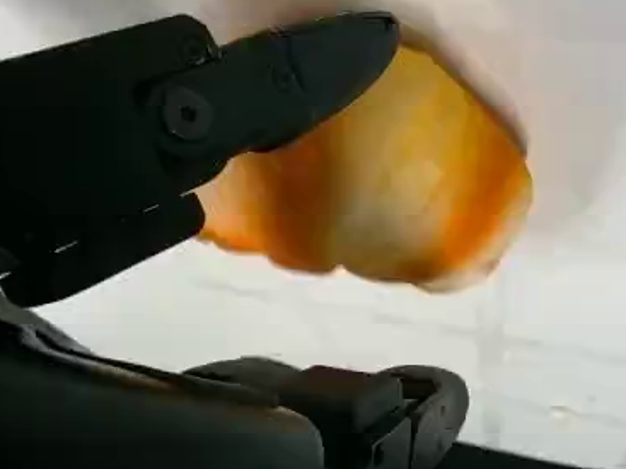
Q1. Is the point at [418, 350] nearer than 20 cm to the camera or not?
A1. No.

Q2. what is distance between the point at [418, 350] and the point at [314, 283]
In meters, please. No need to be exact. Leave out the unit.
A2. 0.06

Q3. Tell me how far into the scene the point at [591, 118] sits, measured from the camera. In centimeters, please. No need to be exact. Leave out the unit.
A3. 17

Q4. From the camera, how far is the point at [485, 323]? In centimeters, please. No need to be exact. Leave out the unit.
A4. 27

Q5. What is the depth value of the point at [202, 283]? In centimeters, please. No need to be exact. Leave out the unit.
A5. 35

